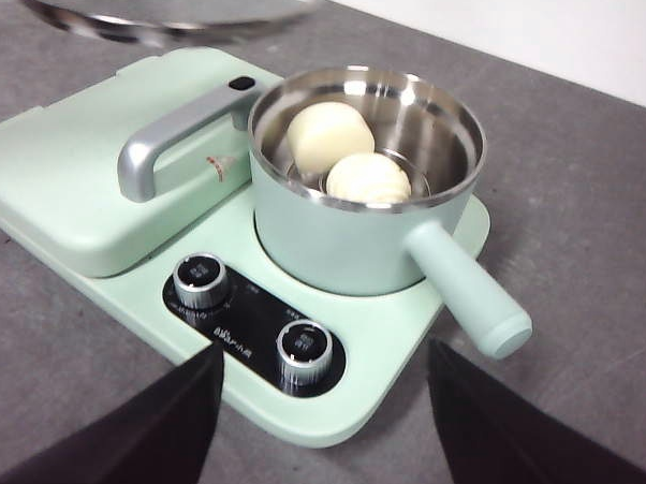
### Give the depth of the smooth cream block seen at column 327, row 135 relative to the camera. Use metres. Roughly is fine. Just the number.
0.34

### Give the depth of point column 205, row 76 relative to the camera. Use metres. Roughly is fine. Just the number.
0.45

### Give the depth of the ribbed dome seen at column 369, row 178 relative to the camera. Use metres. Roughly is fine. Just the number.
0.31

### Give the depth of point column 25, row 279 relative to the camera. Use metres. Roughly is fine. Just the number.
0.39

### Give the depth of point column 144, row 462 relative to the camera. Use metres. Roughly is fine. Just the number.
0.08

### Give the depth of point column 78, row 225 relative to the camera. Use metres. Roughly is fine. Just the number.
0.31

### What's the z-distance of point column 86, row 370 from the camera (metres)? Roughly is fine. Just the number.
0.34

